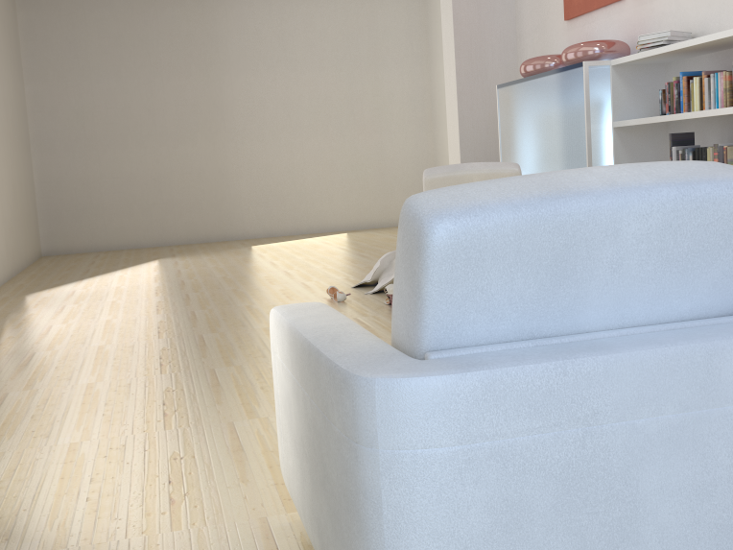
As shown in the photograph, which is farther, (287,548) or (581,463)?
(287,548)

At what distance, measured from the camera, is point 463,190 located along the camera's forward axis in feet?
4.62

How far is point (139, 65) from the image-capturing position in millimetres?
10967

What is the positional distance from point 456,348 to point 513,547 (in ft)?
1.05

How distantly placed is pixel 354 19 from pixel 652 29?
18.8 feet

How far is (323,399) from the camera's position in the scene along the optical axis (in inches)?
58.3

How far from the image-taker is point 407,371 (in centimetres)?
129

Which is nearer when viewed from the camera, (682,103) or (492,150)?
(682,103)

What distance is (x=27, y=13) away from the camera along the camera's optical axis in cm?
1056

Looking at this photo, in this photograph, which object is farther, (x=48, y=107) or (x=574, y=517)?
(x=48, y=107)

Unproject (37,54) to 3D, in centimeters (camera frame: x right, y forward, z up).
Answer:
(-417, 1065, 280)

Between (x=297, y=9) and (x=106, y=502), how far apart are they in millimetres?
9958

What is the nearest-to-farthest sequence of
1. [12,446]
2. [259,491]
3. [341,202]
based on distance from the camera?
[259,491] → [12,446] → [341,202]

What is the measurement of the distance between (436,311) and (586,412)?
0.92 ft

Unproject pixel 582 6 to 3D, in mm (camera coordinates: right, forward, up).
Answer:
(1933, 7577, 2401)

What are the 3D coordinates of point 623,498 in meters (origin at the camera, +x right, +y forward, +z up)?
(0.41, 1.37, -0.35)

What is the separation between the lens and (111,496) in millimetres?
2422

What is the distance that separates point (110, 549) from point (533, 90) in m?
6.01

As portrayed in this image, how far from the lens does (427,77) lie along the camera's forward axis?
11946mm

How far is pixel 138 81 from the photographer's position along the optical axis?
36.0 ft

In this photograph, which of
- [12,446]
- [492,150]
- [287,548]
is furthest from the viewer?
[492,150]

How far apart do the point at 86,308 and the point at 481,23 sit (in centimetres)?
516

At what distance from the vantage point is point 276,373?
205 centimetres
